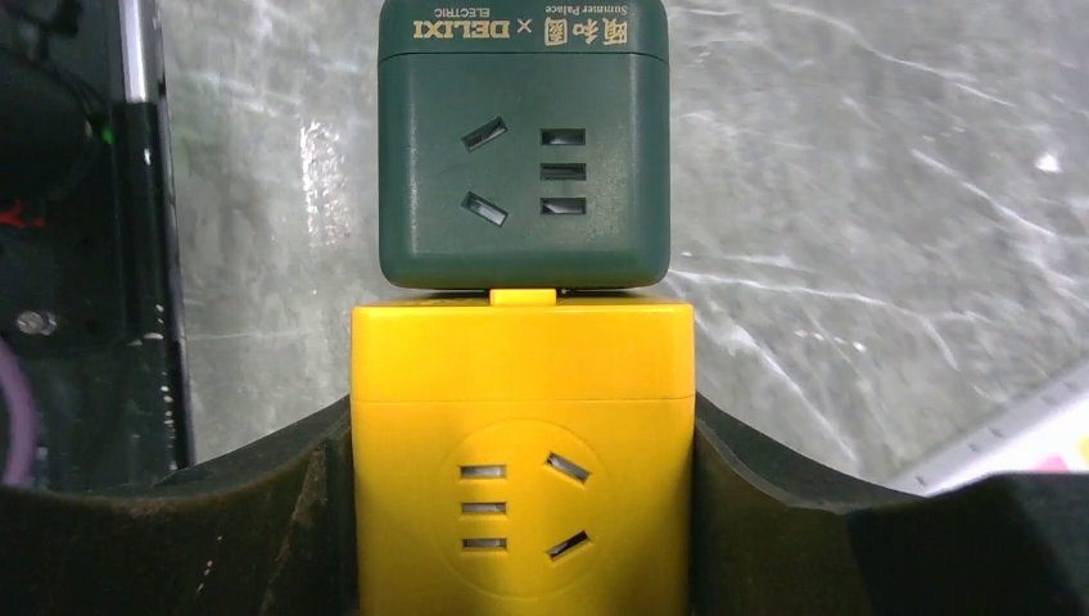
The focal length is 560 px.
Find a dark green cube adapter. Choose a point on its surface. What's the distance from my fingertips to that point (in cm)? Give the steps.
Where the fingertips would meet: pixel (533, 375), depth: about 14.9 cm
Dark green cube adapter: pixel (523, 82), depth: about 10.0 cm
Forward = object depth - fingertip depth = 10.0 - 14.9 = -4.9 cm
Right of the fingertips: about 0.0 cm
Down from the fingertips: about -5.9 cm
Straight-line distance = sqrt(forward^2 + right^2 + down^2) = sqrt((-4.9)^2 + 0.0^2 + (-5.9)^2) = 7.7 cm
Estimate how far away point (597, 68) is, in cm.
10.1
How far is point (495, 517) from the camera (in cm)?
9.2
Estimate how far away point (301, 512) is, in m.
0.078
